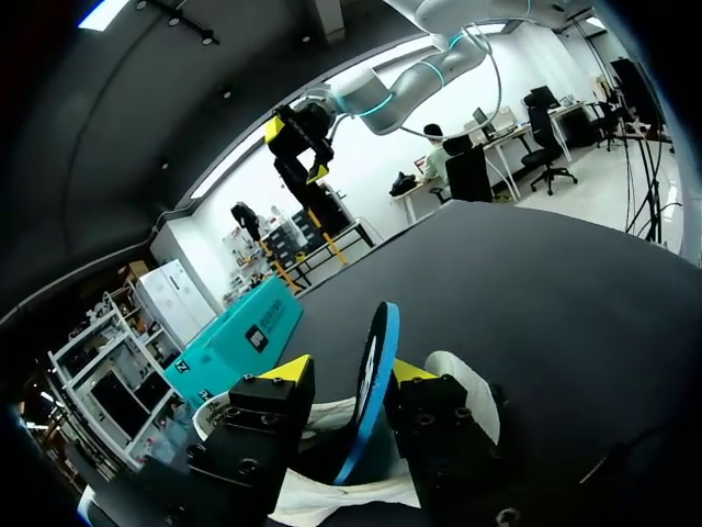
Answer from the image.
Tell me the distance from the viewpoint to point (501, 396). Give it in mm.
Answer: Maybe 153 millimeters.
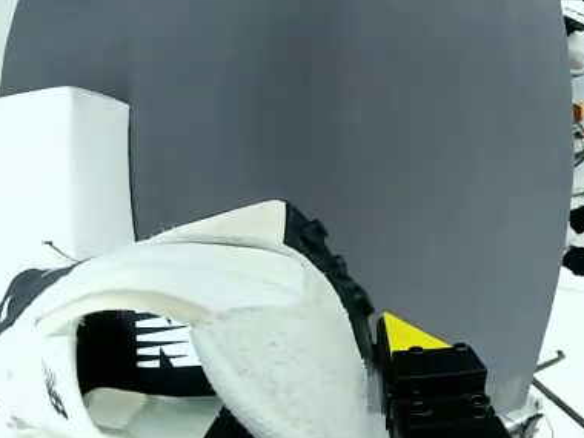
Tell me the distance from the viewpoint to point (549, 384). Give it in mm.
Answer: Maybe 1421 millimeters.
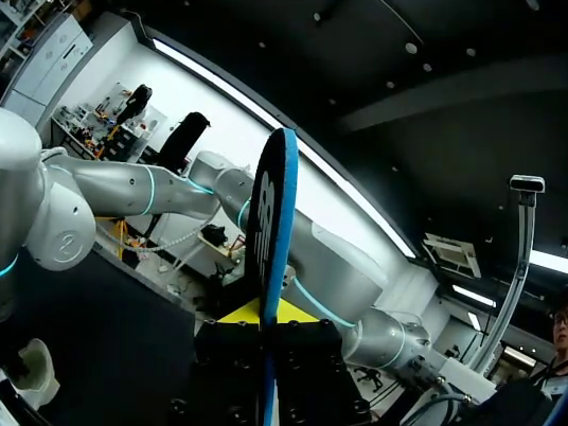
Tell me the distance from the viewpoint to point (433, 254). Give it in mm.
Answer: Maybe 3335 millimeters.
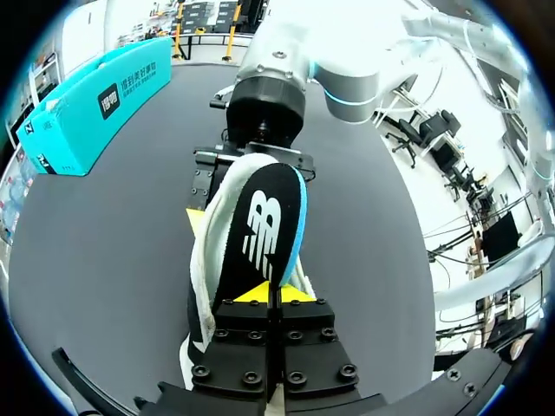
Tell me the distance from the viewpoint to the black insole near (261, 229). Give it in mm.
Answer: Maybe 108 millimeters.
